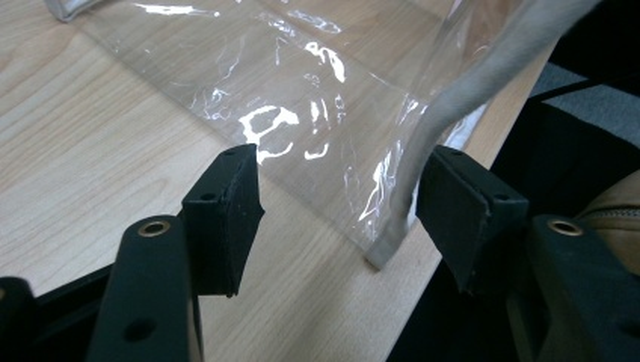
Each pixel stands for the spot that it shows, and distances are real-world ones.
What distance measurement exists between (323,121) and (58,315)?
14.8cm

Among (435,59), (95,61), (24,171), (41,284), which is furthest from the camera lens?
(435,59)

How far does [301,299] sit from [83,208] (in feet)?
0.345

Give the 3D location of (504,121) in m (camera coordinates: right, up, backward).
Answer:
(0.116, 0.038, -0.205)

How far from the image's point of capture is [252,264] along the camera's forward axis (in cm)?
14.3

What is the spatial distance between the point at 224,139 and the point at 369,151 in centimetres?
7.8

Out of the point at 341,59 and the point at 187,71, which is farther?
the point at 341,59

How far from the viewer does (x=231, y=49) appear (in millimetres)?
209

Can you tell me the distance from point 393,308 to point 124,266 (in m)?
0.111

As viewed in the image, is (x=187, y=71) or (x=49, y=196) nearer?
(x=49, y=196)

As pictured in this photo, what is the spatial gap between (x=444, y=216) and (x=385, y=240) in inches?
2.63

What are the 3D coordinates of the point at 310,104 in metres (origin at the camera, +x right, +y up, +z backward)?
(-0.006, 0.045, -0.192)

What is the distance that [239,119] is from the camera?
18.1 centimetres

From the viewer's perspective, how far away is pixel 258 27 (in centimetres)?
22.2

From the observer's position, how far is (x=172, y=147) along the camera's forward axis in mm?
167

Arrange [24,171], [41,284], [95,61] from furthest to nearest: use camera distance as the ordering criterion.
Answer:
1. [95,61]
2. [24,171]
3. [41,284]

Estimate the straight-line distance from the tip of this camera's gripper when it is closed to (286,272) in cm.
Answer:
6.0

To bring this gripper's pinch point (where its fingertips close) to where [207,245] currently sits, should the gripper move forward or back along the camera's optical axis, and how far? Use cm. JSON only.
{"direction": "back", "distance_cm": 3.0}

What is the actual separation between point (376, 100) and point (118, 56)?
157 mm

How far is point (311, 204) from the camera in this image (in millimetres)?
160

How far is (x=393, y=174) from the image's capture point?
0.575 ft

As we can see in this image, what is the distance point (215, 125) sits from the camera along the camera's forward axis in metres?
0.177

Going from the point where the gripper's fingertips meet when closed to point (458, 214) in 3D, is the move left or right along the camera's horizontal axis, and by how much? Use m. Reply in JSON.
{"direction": "right", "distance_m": 0.031}

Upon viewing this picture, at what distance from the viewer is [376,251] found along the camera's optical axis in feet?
0.500

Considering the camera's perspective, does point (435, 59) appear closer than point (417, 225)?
No

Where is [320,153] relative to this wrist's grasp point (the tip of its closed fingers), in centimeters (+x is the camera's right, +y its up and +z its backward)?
(-0.4, 1.0, -6.9)

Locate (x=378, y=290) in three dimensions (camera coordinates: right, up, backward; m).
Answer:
(0.025, -0.048, -0.143)
